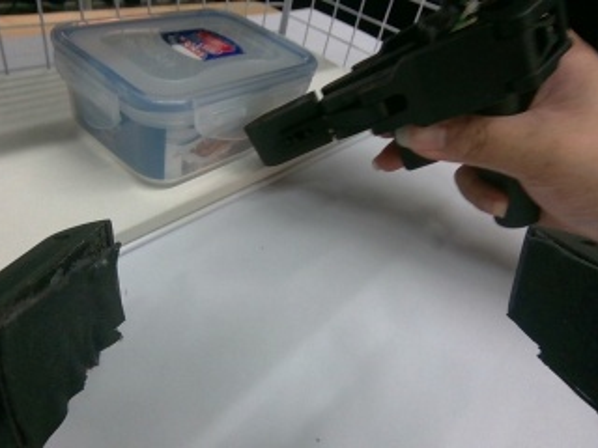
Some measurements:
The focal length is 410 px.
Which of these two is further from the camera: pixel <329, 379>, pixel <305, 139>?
pixel <305, 139>
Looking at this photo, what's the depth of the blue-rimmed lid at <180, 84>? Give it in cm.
18 cm
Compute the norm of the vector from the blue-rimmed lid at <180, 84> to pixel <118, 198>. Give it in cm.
6 cm
